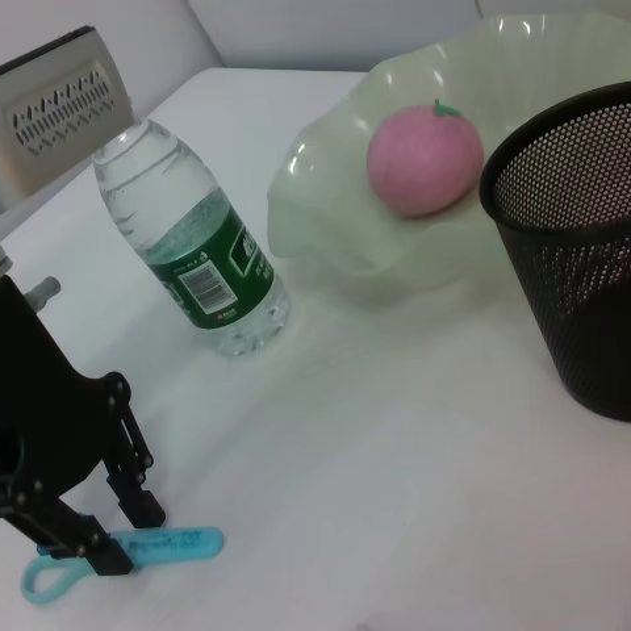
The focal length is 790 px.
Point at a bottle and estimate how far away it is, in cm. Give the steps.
Pixel: (197, 242)
Endpoints: (149, 268), (234, 211)
Size in the image = sqrt((234 - 149)^2 + (268 - 211)^2) = 102 px
Real size ≈ 5.7 cm
Distance = focal length * real size / size in the image = 790 * 5.7 / 102 = 44.1 cm
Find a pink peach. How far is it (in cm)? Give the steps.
Pixel: (426, 161)
Endpoints: (368, 173), (481, 145)
Size in the image = sqrt((481 - 368)^2 + (173 - 145)^2) = 116 px
Real size ≈ 6.5 cm
Distance = focal length * real size / size in the image = 790 * 6.5 / 116 = 44.3 cm
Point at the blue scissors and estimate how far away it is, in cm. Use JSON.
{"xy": [158, 547], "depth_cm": 39.1}
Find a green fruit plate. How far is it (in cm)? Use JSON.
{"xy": [327, 224], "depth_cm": 48.9}
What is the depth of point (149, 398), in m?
0.50
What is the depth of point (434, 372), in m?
0.39
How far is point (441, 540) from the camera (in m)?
0.32
